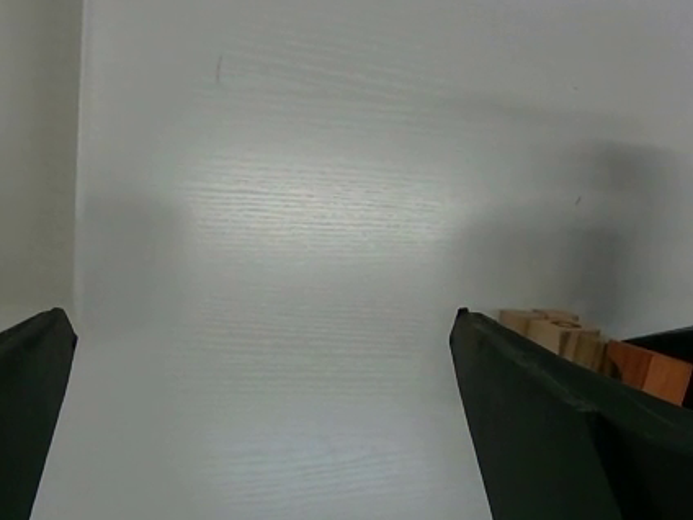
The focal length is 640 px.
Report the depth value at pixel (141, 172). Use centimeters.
32.8
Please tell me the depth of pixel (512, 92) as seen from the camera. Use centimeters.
40.5
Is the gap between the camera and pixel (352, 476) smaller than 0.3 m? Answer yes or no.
no
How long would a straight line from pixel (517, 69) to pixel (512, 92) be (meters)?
0.014
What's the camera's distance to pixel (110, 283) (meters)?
0.330
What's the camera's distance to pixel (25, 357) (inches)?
4.8
